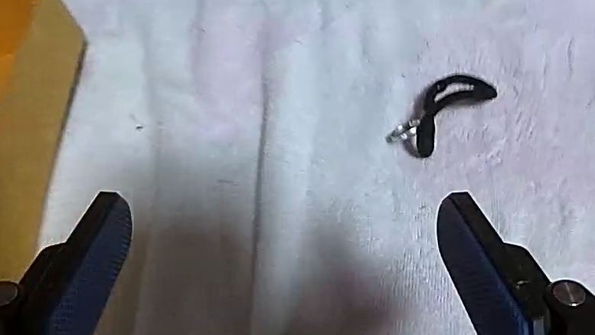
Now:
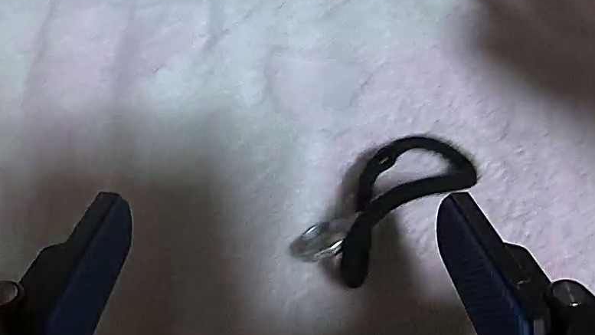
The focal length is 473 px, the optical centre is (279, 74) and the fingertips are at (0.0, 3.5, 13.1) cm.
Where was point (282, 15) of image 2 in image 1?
[370, 7]
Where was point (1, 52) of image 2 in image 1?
[160, 38]
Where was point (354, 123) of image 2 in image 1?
[420, 69]
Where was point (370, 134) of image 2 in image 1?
[430, 75]
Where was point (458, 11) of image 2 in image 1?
[486, 0]
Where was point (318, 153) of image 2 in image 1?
[399, 86]
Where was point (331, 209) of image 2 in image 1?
[409, 116]
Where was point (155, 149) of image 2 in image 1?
[298, 90]
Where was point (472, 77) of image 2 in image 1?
[494, 38]
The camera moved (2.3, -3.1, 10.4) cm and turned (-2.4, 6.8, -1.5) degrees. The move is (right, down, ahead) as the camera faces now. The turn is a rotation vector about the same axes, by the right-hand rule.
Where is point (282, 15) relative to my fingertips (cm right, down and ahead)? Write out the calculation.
Same point in image 1: (370, 7)
Lens distortion: too large to triangulate
Depth ≈ 21.0 cm
Right of the camera = (x − centre x) × depth ÷ focal length = (282 − 279) × 21.0 ÷ 473 = 0.1 cm
Down from the camera = (y − centre y) × depth ÷ focal length = (15 − 74) × 21.0 ÷ 473 = -2.6 cm
Offset = (right, down, depth) − fingertips = (0.1, -2.6, 21.0) − (0.0, 3.5, 13.1) = (0.1, -6.1, 7.9) cm
Between the fingers? no
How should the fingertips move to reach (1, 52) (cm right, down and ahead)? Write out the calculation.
Same point in image 1: (160, 38)
Lens distortion: too large to triangulate
Depth ≈ 21.9 cm
Right of the camera ≈ -14.7 cm
Down from the camera ≈ -1.2 cm
Offset = (right, down, depth) − fingertips = (-14.7, -1.2, 21.9) − (0.0, 3.5, 13.1) = (-14.7, -4.7, 8.8) cm
Between the fingers? no
